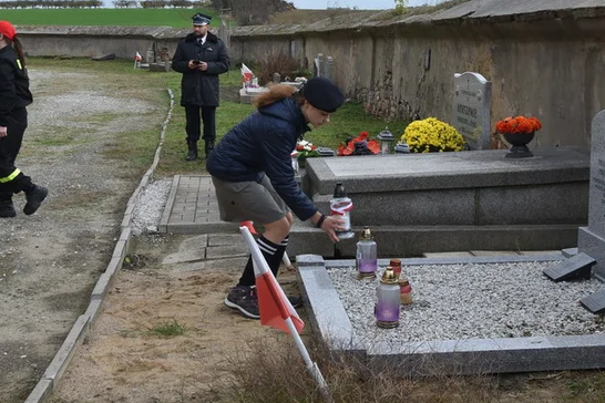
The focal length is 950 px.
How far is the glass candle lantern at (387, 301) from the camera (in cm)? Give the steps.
Edges: (390, 267), (386, 328)
Real span ≈ 37.7 cm
Span in pixels = √((390 - 386)² + (328 - 267)²) = 61 px
Distance = focal length × real span / span in pixels = 950 × 37.7 / 61 = 587.1 cm
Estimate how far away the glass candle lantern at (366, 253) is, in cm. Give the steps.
Edges: (367, 228), (366, 278)
Real span ≈ 36.2 cm
Span in pixels = √((367 - 366)² + (278 - 228)²) = 50 px
Distance = focal length × real span / span in pixels = 950 × 36.2 / 50 = 687.8 cm
